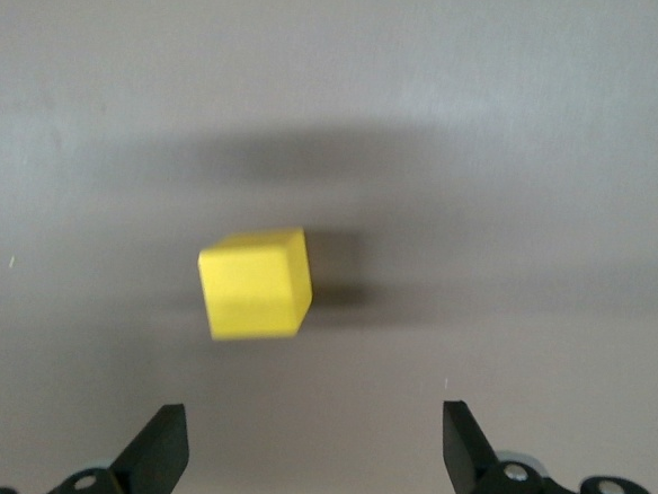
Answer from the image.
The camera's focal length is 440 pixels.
> Any idea how far the spot at column 326, row 381 is from the spot at column 574, row 458, in cm? Return JSON.
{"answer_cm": 17.6}
> Along the viewing direction, how far away is the spot at column 287, row 182, in cm? Return JSON.
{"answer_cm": 26.9}
> What's the z-distance of the spot at column 488, row 381 from the camera, in cm? Return JSON.
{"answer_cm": 28.1}
